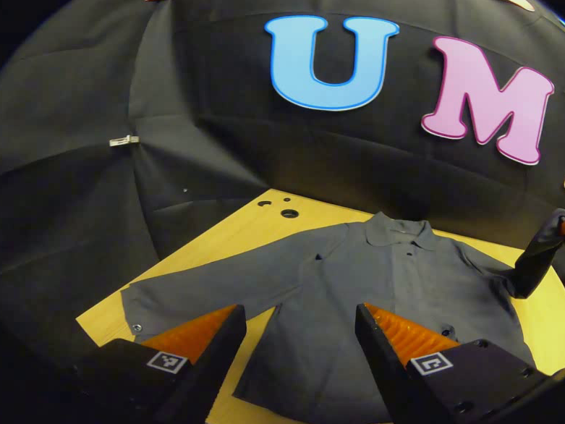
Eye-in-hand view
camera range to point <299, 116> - 58 centimeters
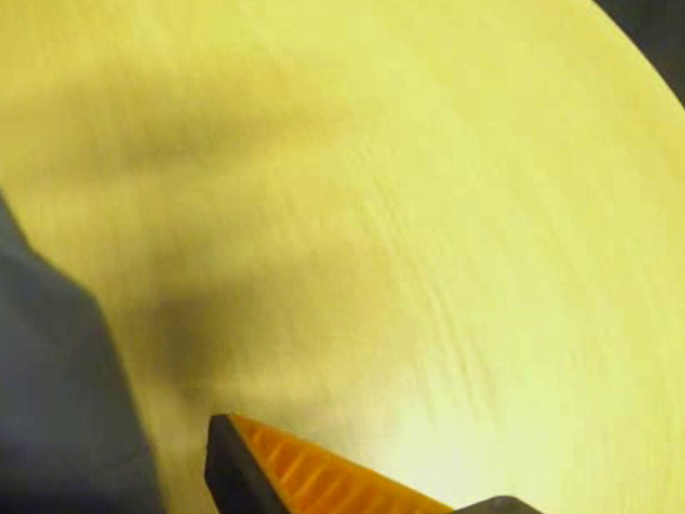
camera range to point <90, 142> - 20 centimeters
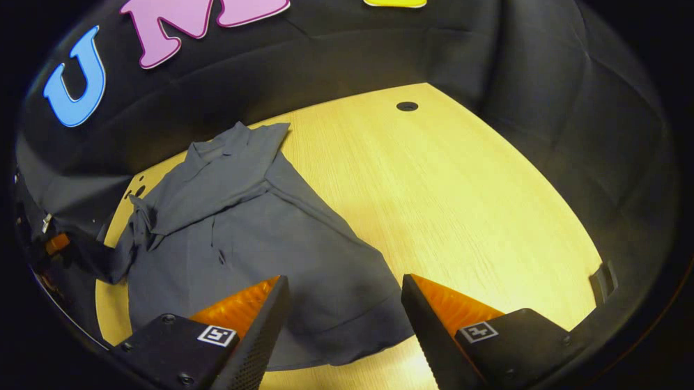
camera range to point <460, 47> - 43 centimeters
